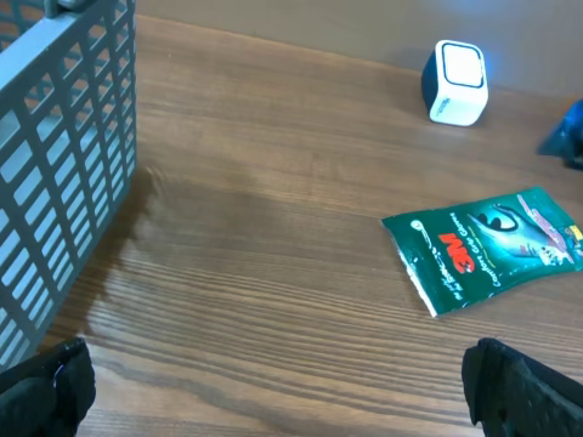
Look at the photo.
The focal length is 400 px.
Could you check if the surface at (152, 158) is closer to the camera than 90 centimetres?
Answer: yes
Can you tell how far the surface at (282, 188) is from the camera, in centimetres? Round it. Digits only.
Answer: 53
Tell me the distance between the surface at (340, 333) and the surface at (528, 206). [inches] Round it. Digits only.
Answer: 14
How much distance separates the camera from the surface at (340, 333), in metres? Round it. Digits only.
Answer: 0.43
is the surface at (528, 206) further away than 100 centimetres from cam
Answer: no
